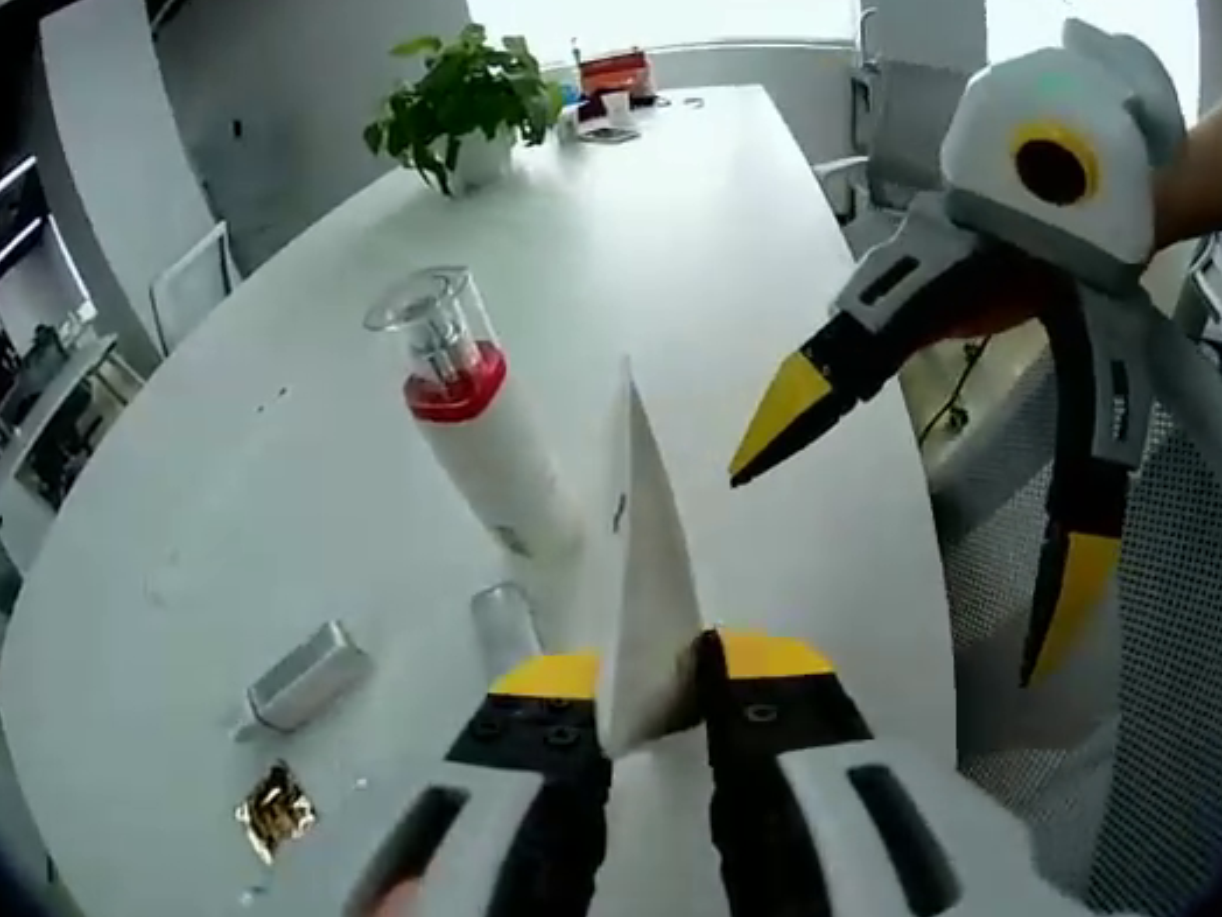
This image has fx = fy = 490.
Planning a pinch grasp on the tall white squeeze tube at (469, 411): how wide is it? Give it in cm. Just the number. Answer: 4.4
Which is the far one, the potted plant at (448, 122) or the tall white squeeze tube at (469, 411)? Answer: potted plant
